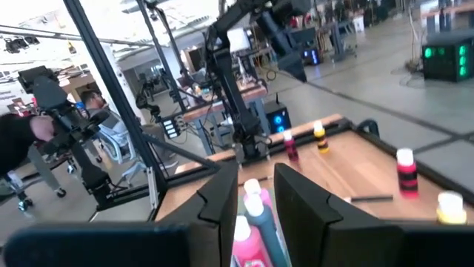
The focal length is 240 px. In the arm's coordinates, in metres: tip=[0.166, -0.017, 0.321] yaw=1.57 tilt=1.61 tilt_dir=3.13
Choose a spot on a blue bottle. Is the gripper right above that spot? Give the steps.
Blue bottle: pixel (259, 214)
Going straight down, the gripper lands: below the image
Gap right in the image: about -0.041 m
Gap up in the image: about 0.230 m
Image right, in the arm's axes = (cos(yaw), sin(yaw)) = (cos(1.57), sin(1.57)) = (0.001, 1.000)
Image up, in the arm's axes = (-sin(yaw), cos(yaw)) = (-1.000, 0.001)
Move = gap right * image right + gap up * image up = -0.041 * (0.001, 1.000) + 0.230 * (-1.000, 0.001) = (-0.230, -0.041) m
Target = tip + move = (0.166, -0.017) + (-0.230, -0.041) = (-0.064, -0.058) m
Length of the move = sqrt((-0.230)^2 + (-0.041)^2) = 0.234 m
Lined up (within 0.02 m)? 0.234 >= 0.02, so no
